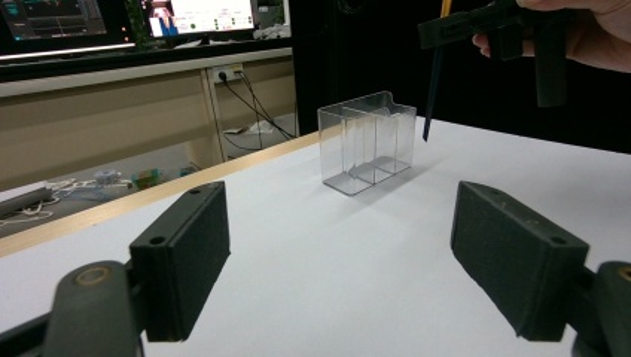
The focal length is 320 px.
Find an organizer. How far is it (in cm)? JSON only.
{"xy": [366, 124], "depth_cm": 37.4}
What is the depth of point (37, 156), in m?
1.270
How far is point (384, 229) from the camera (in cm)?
33.6
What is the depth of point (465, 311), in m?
0.240
